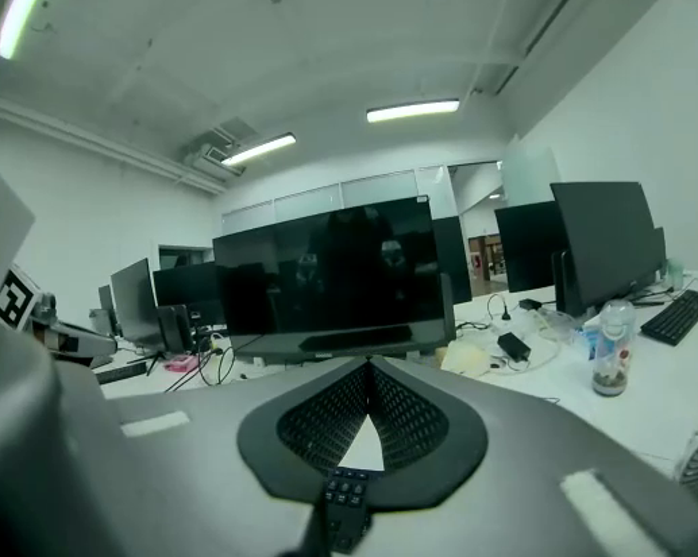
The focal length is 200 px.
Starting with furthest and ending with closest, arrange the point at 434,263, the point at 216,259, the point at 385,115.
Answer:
the point at 385,115
the point at 216,259
the point at 434,263

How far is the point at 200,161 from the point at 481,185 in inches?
172.22

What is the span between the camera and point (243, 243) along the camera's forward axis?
0.527 metres

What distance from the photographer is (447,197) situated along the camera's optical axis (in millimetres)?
2589

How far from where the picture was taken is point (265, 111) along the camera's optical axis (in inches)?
99.08

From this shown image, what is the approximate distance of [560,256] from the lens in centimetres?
46.6

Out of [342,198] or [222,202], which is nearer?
[342,198]

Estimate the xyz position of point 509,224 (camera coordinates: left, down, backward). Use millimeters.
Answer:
(-650, -211, -659)

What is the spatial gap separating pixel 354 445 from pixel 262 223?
3526mm

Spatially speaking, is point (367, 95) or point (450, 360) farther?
point (367, 95)

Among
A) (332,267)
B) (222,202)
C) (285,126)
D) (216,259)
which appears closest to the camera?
(332,267)

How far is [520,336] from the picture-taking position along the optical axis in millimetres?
499

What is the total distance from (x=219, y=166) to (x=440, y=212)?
367.5cm

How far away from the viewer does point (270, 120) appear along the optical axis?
275.7 centimetres

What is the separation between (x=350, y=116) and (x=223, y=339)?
350.3 cm

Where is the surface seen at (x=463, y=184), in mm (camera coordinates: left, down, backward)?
(-1685, -1392, -2526)

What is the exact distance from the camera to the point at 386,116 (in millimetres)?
1983

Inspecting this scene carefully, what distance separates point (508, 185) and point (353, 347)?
3.062 m

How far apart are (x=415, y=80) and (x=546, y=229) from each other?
3.079m

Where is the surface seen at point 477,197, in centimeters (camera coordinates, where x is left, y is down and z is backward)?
(-187.6, -117.9, -249.4)

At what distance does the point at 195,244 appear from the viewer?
3105 millimetres

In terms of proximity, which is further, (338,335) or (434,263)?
(338,335)

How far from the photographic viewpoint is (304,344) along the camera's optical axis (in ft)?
1.721
